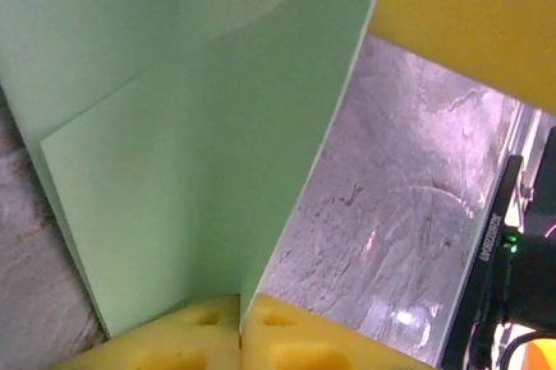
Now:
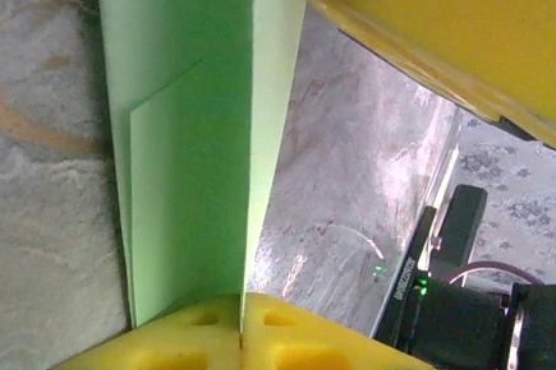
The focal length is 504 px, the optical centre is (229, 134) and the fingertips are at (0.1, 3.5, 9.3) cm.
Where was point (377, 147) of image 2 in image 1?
[415, 100]
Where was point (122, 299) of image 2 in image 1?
[49, 305]
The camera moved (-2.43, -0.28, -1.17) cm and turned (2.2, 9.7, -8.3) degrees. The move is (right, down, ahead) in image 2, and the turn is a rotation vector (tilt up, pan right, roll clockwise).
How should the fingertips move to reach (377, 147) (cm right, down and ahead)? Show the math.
In image 1: (415, 100)
Lens distortion: small
Corrected for the turn = (415, 100) rotated by (-2.2, -9.7, 8.3) degrees = (324, 140)
Shift in x = 324 − 377 = -53 px
Pixels from centre = 324 − 229 = 95 px
Depth = (focal length × move right − pixels from centre × move ahead) ÷ shift = (504 × (-2.43) − 95 × (-1.17)) ÷ (-53) = (-1224.72 − (-111.15)) ÷ (-53) = -1113.57 ÷ (-53) = 21.0 cm
Right of the camera = (x − centre x) × depth ÷ focal length = (377 − 229) × 21.0 ÷ 504 = 6.2 cm
Down from the camera = (y − centre y) × depth ÷ focal length = (147 − 134) × 21.0 ÷ 504 = 0.5 cm
From the fingertips = (right, down, depth) − fingertips = (6.2, 0.5, 21.0) − (0.1, 3.5, 9.3) = (6.1, -3.0, 11.7) cm
Would the fingertips close on that exact spot? no
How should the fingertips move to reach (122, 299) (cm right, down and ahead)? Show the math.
In image 1: (49, 305)
Lens distortion: small
Corrected for the turn = (49, 305) rotated by (-2.2, -9.7, 8.3) degrees = (-85, 305)
Shift in x = -85 − 122 = -207 px
Pixels from centre = -85 − 229 = -314 px
Depth = (focal length × move right − pixels from centre × move ahead) ÷ shift = (504 × (-2.43) − (-314) × (-1.17)) ÷ (-207) = (-1224.72 − 367.38) ÷ (-207) = -1592.1 ÷ (-207) = 7.7 cm
Right of the camera = (x − centre x) × depth ÷ focal length = (122 − 229) × 7.7 ÷ 504 = -1.6 cm
Down from the camera = (y − centre y) × depth ÷ focal length = (299 − 134) × 7.7 ÷ 504 = 2.5 cm
From the fingertips = (right, down, depth) − fingertips = (-1.6, 2.5, 7.7) − (0.1, 3.5, 9.3) = (-1.7, -1.0, -1.6) cm
Would the fingertips close on that exact spot? maybe
